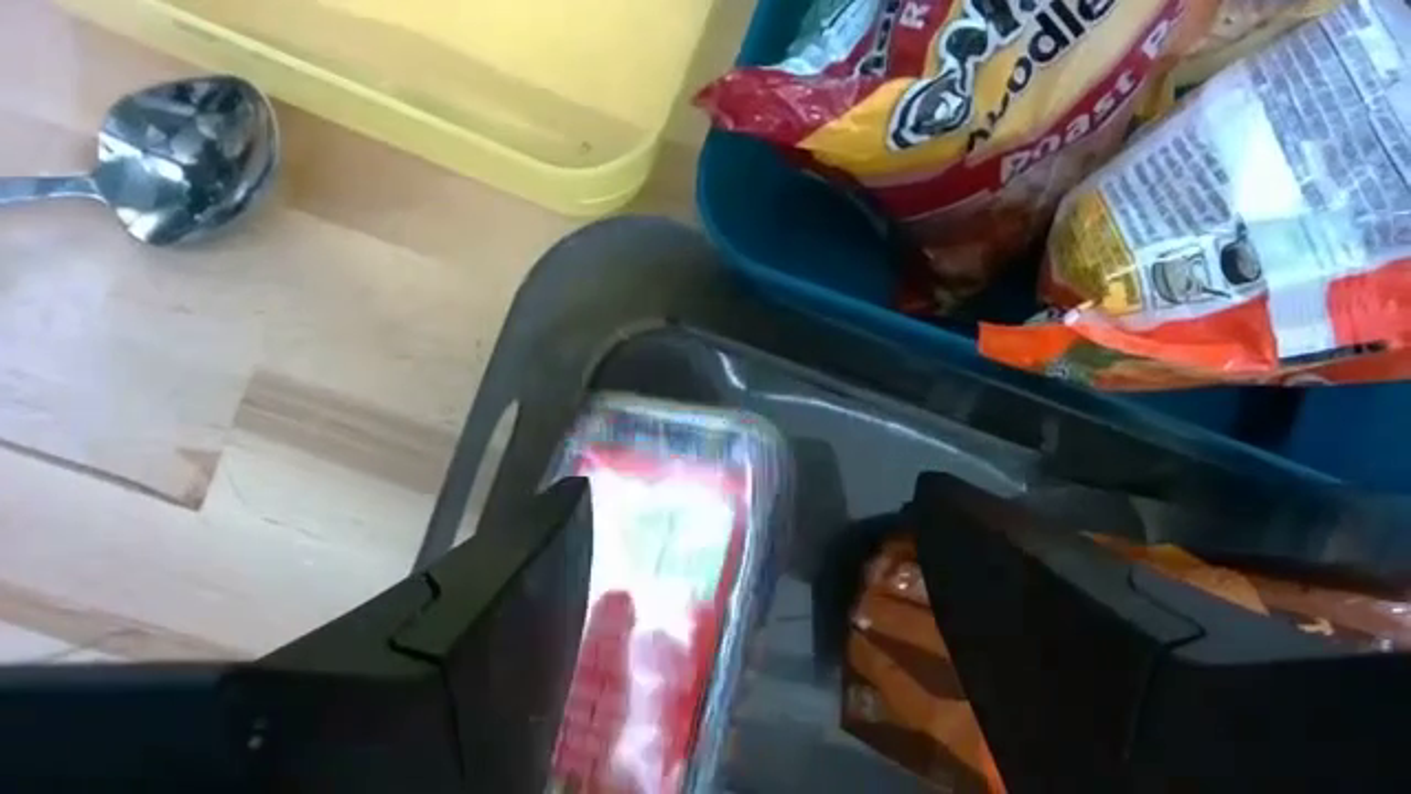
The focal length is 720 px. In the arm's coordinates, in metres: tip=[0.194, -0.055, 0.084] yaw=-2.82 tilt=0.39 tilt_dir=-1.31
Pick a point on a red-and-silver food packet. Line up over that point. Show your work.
Red-and-silver food packet: at (658, 561)
Going straight down, the gripper lands at: (731, 468)
Offset right in the picture ≈ -0.019 m
Offset up in the picture ≈ -0.016 m
Picture right, in the arm's axes = (cos(yaw), sin(yaw)) = (cos(-2.82), sin(-2.82)) = (-0.949, -0.316)
Picture up, in the arm's axes = (-sin(yaw), cos(yaw)) = (0.316, -0.949)
Move = offset right × picture right + offset up × picture up = -0.019 × (-0.949, -0.316) + (-0.016) × (0.316, -0.949) = (0.013, 0.021) m
Goal = tip + move = (0.194, -0.055) + (0.013, 0.021) = (0.207, -0.034) m
Length of the move = √(0.013² + 0.021²) = 0.025 m
Lined up to begin with (within 0.02 m)? 0.025 ≥ 0.02, so no
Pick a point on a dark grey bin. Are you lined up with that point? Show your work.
Dark grey bin: at (578, 279)
Going straight down, the gripper lands at: (731, 468)
Offset right in the picture ≈ -0.043 m
Offset up in the picture ≈ 0.053 m
Picture right, in the arm's axes = (cos(yaw), sin(yaw)) = (cos(-2.82), sin(-2.82)) = (-0.949, -0.316)
Picture up, in the arm's axes = (-sin(yaw), cos(yaw)) = (0.316, -0.949)
Move = offset right × picture right + offset up × picture up = -0.043 × (-0.949, -0.316) + 0.053 × (0.316, -0.949) = (0.058, -0.037) m
Goal = tip + move = (0.194, -0.055) + (0.058, -0.037) = (0.252, -0.092) m
Length of the move = √(0.058² + (-0.037)²) = 0.069 m
Lined up (within 0.02 m)? 0.069 ≥ 0.02, so no
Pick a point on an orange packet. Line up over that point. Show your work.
Orange packet: at (896, 640)
Going straight down, the gripper lands at: (731, 468)
Offset right in the picture ≈ 0.040 m
Offset up in the picture ≈ -0.043 m
Picture right, in the arm's axes = (cos(yaw), sin(yaw)) = (cos(-2.82), sin(-2.82)) = (-0.949, -0.316)
Picture up, in the arm's axes = (-sin(yaw), cos(yaw)) = (0.316, -0.949)
Move = offset right × picture right + offset up × picture up = 0.040 × (-0.949, -0.316) + (-0.043) × (0.316, -0.949) = (-0.052, 0.028) m
Goal = tip + move = (0.194, -0.055) + (-0.052, 0.028) = (0.142, -0.027) m
Length of the move = √((-0.052)² + 0.028²) = 0.059 m
Lined up to begin with (within 0.02 m)? 0.059 ≥ 0.02, so no
